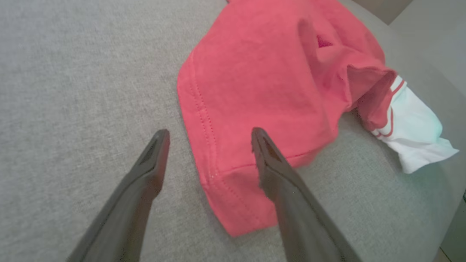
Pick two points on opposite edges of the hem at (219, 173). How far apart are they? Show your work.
Actual size ≈ 11.3 cm
Edge pixels: (179, 72), (243, 234)
Size in pixels = √((243 - 179)² + (234 - 72)²) = 174 px
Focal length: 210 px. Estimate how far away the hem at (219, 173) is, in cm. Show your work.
Depth = focal length · actual size / size in pixels = 210 · 11.3 / 174 = 13.6 cm
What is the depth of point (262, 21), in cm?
12.8
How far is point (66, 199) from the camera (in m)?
0.105
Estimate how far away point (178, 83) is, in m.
0.152
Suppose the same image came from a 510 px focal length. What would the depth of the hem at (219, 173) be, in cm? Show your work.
Depth = focal length · actual size / size in pixels = 510 · 11.3 / 174 = 33.1 cm
